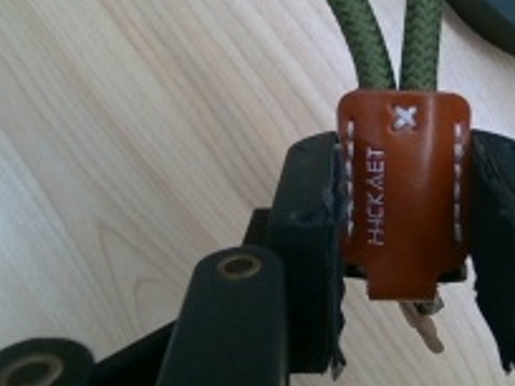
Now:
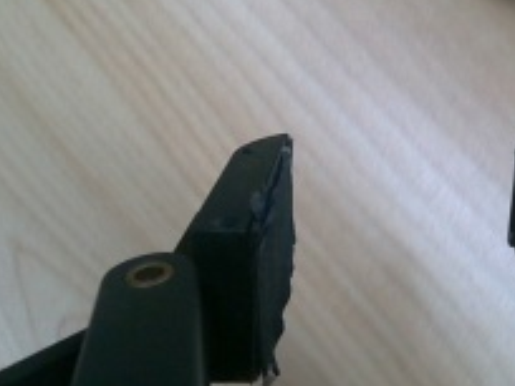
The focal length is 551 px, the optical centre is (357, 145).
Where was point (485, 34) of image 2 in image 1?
[469, 82]
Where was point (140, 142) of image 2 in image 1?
[195, 150]
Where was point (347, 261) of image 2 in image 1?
hidden
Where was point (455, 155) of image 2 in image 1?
hidden
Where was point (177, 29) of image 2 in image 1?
[226, 58]
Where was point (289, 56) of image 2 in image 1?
[314, 89]
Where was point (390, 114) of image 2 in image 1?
hidden
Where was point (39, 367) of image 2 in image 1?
on the gripper
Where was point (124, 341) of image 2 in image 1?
on the gripper
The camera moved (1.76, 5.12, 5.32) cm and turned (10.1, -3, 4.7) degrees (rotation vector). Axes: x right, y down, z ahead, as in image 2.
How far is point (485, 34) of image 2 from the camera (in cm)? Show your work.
Same point in image 1: (469, 82)
Lens distortion: small
Corrected for the turn = (469, 82) rotated by (-10.1, 3, -4.7) degrees = (497, 169)
Disparity in y = 169 - 34 = 135 px
Pixels from centre = 169 - 145 = 24 px
Depth = (focal length * move down - pixels from centre * move ahead) / disparity = (551 * 5.12 - 24 * 5.32) / 135 = (2821.12 - 127.68) / 135 = 2693.44 / 135 = 20.0 cm
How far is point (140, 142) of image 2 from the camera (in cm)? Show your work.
Same point in image 1: (195, 150)
Lens distortion: small
Corrected for the turn = (195, 150) rotated by (-10.1, 3, -4.7) degrees = (228, 260)
Disparity in y = 260 - 142 = 118 px
Pixels from centre = 260 - 145 = 115 px
Depth = (focal length * move down - pixels from centre * move ahead) / disparity = (551 * 5.12 - 115 * 5.32) / 118 = (2821.12 - 611.8) / 118 = 2209.32 / 118 = 18.7 cm
